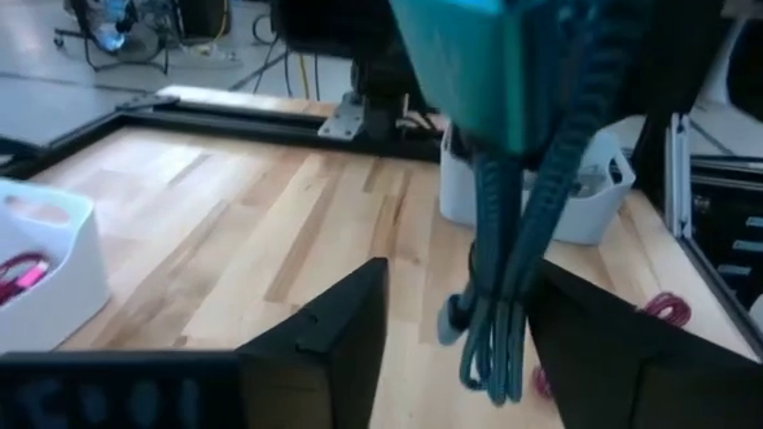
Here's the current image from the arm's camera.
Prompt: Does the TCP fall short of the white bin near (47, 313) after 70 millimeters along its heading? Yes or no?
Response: yes

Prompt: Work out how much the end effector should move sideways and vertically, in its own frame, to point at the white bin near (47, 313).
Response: 257 millimeters left and 109 millimeters down

